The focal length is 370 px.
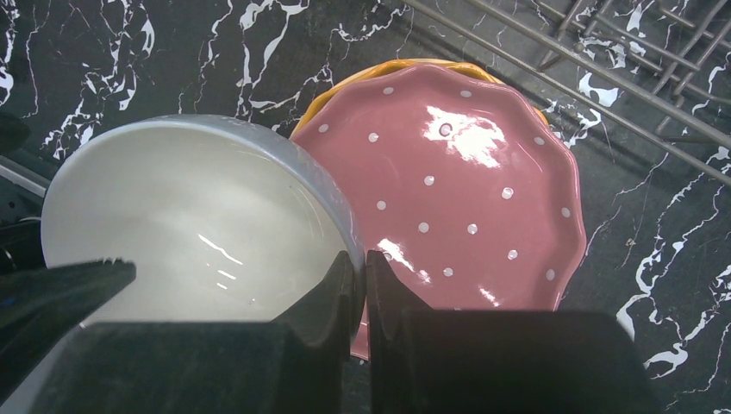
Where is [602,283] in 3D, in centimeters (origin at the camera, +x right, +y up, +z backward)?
(18.2, -5.6, -28.6)

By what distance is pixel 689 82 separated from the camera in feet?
0.804

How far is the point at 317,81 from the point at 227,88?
0.075 m

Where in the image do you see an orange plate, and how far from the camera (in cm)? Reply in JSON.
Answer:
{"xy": [388, 69], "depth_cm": 22.6}

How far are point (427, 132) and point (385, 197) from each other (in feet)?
0.161

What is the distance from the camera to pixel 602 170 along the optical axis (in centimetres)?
26.8

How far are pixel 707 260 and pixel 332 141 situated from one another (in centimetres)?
28.5

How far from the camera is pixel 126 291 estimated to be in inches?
6.16

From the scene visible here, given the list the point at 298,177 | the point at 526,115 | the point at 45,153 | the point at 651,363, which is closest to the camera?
the point at 298,177

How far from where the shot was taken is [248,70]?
0.291 meters

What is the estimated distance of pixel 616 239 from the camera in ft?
0.908

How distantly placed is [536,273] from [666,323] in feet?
0.459

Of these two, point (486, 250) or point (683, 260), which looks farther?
point (683, 260)

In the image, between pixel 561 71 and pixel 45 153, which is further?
pixel 45 153

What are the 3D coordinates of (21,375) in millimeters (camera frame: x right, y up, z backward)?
(-104, -50, -112)

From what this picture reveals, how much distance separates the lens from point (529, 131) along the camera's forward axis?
217mm

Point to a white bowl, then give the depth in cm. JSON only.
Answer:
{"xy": [190, 224], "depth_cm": 16.7}

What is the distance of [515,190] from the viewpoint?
0.764 ft

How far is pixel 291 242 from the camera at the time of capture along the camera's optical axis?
0.560 feet

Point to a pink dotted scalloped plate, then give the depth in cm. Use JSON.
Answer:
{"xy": [465, 172], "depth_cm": 23.6}
